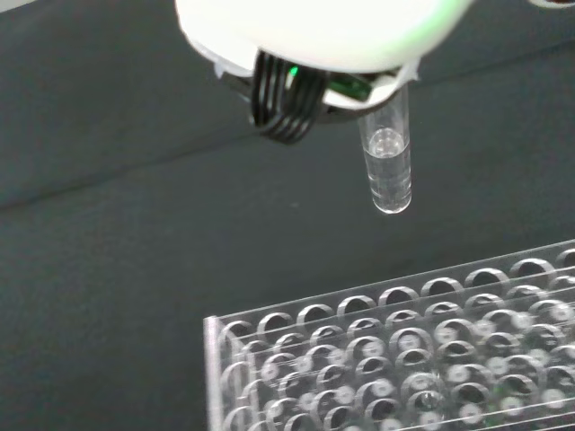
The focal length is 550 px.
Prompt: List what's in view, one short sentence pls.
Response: A clear tube with liquid in it, a clear plastic rack with round holes, a white device with black cables, and a dark surface.

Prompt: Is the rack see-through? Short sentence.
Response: Yes, the rack is made of transparent material.

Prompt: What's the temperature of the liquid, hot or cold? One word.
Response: Unknown

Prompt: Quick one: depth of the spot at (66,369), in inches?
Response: 16 in

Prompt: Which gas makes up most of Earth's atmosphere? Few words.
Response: Nitrogen, about 78%

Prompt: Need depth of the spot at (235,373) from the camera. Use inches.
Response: 13 in

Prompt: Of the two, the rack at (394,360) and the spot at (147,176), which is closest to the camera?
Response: the rack at (394,360)

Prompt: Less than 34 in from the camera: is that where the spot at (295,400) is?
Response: yes

